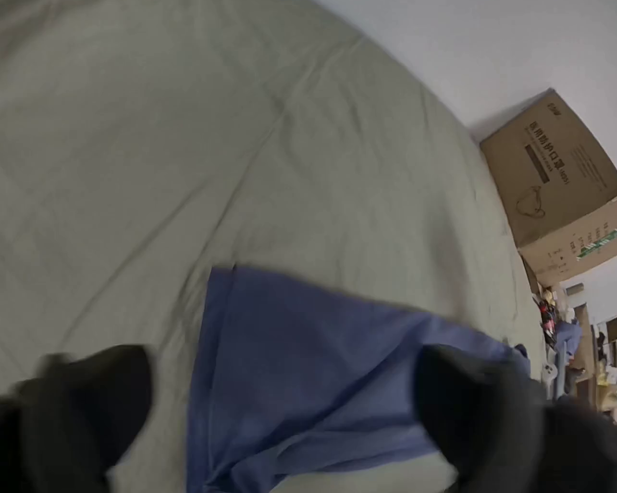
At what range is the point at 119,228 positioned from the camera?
0.499 feet

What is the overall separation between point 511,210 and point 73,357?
1.218 meters

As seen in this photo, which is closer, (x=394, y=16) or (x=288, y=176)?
(x=288, y=176)

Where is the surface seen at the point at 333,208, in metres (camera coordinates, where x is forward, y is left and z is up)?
(0.278, -0.026, 0.039)

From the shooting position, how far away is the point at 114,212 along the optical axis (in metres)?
0.153

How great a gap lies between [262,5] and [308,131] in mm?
405

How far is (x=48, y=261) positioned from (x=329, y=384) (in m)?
0.216

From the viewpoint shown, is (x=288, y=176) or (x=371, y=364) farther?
(x=288, y=176)

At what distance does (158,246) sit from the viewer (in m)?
0.165

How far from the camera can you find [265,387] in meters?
0.168

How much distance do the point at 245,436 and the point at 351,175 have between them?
11.31 inches

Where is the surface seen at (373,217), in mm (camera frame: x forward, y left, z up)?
(315, -76, 34)

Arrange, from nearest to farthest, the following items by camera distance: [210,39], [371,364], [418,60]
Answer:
[371,364] → [210,39] → [418,60]

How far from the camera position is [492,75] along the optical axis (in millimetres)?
813

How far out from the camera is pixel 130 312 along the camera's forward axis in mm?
139

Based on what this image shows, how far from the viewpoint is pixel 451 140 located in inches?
28.37

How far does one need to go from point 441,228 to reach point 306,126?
0.907 ft

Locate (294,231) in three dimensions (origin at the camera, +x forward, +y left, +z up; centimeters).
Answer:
(23.8, 1.2, 1.3)

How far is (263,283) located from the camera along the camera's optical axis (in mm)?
200

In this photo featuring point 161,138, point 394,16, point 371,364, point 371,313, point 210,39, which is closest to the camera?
point 161,138

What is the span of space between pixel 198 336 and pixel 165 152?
145 mm

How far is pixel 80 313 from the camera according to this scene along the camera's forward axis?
11.9 centimetres

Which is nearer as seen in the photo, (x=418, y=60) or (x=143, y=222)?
(x=143, y=222)
